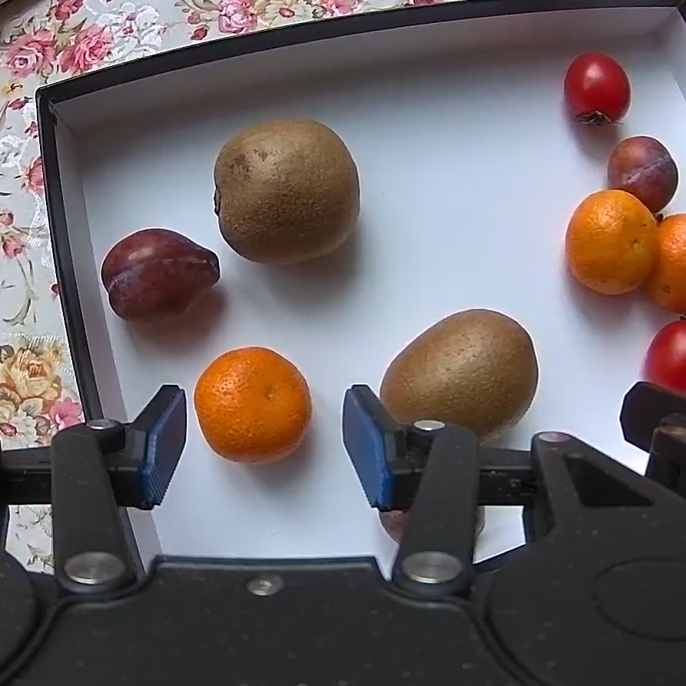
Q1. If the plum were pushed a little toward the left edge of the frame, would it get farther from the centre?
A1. Yes

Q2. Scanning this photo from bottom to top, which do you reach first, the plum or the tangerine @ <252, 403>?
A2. The tangerine

